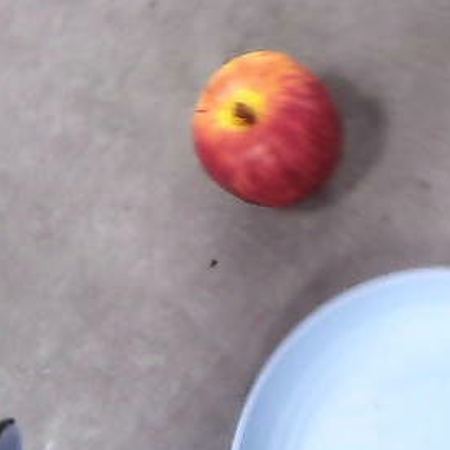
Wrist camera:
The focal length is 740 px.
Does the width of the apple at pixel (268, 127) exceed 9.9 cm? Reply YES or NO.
NO

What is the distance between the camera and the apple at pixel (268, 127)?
roughly 345 mm

